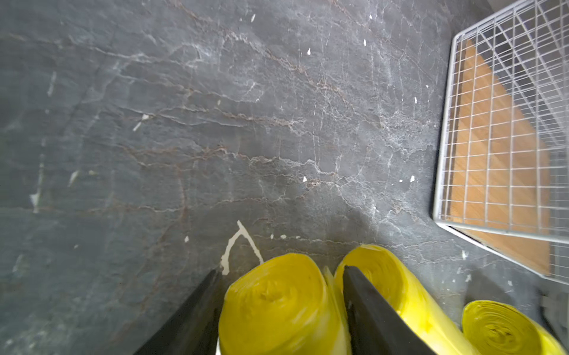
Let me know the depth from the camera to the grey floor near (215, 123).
About 4.0 inches
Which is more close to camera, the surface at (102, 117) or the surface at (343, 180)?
The surface at (102, 117)
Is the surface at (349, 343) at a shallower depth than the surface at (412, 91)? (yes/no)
Yes
